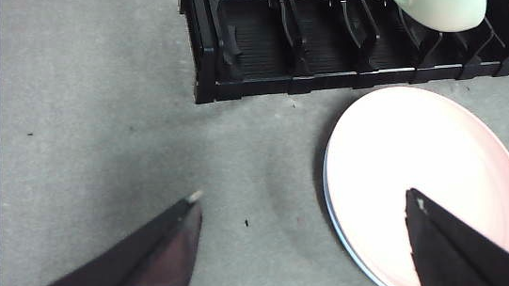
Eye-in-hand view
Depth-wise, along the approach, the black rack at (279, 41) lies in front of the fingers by 33.0 cm.
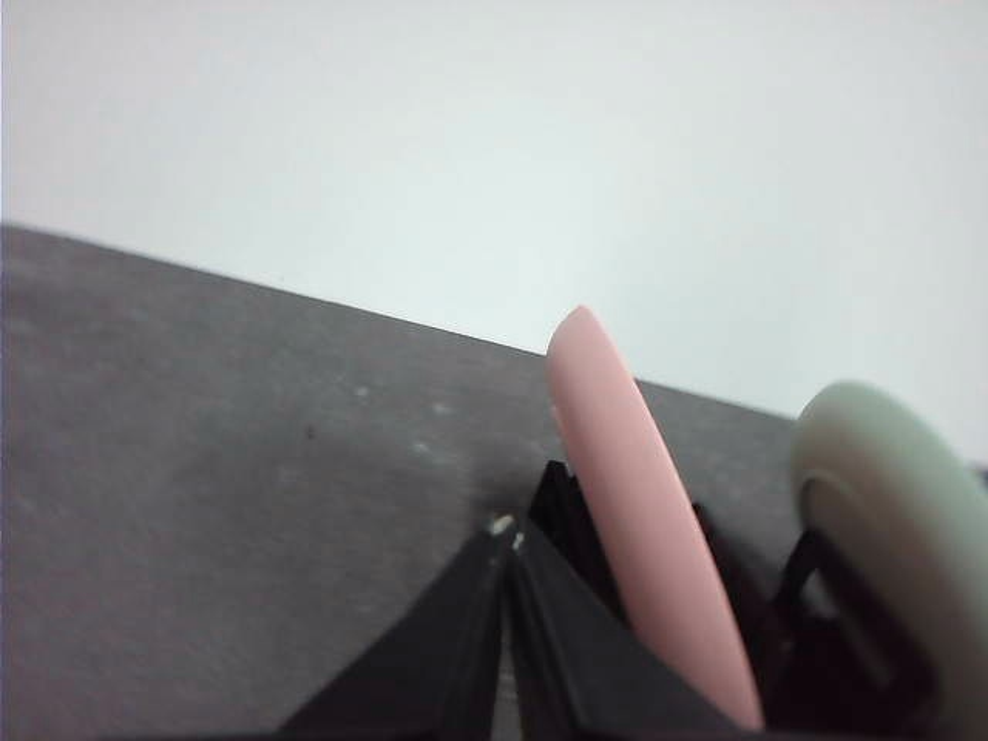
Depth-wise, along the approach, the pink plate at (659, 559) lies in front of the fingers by 8.3 cm.
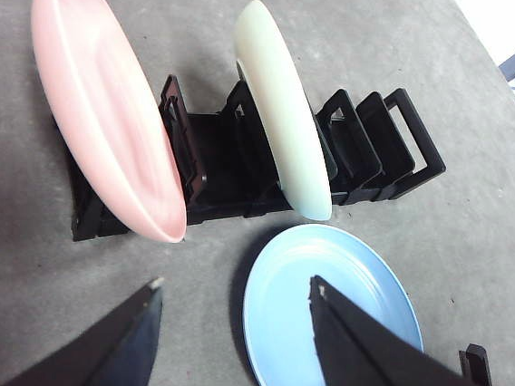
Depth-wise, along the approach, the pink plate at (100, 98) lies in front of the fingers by 19.9 cm.
